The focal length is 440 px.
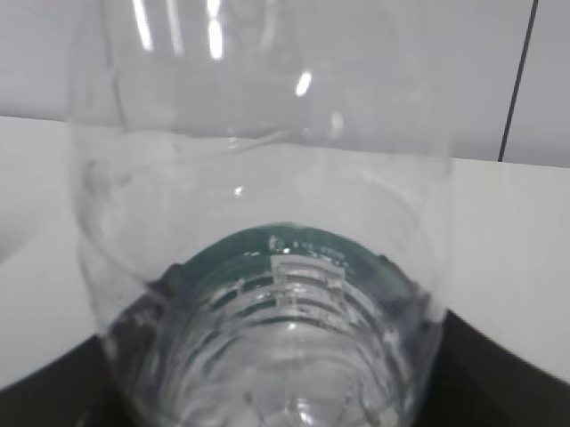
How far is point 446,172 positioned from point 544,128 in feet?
0.31

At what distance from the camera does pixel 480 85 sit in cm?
37.5

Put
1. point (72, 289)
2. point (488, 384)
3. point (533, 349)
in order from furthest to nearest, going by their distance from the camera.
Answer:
point (72, 289) > point (533, 349) > point (488, 384)

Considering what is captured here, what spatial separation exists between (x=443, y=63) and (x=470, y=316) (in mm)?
222

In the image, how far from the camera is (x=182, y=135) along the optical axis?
15.22 inches

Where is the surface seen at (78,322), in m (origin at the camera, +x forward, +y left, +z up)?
(0.265, 0.125, -0.075)

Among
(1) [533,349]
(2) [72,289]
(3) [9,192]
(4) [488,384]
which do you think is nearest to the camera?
(4) [488,384]

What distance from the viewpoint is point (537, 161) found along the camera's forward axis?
0.40 m

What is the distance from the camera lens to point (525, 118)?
381 millimetres

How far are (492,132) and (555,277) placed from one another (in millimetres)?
168

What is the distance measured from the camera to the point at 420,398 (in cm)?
8.4

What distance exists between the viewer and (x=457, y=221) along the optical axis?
0.32 m

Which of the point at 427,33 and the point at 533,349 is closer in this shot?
the point at 533,349

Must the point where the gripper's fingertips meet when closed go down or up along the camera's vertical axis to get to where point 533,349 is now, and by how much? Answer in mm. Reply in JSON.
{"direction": "down", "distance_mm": 52}

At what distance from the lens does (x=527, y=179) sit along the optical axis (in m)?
0.36

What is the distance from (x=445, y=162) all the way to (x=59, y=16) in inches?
15.71

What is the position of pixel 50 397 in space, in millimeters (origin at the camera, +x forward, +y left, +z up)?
(64, 35, -29)

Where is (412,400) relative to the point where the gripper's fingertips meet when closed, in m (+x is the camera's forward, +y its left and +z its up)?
(-0.033, -0.026, -0.015)

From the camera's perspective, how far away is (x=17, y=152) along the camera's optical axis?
0.47 meters

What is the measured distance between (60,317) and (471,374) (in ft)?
0.87

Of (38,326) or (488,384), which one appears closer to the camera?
(488,384)

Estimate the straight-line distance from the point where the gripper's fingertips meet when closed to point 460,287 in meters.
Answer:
0.18

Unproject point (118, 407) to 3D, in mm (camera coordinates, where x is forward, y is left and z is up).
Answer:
(68, 26, -32)

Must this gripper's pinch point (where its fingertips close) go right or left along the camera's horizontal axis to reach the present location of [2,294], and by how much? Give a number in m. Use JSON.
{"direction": "left", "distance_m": 0.187}

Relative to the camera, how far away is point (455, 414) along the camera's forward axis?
0.218 ft
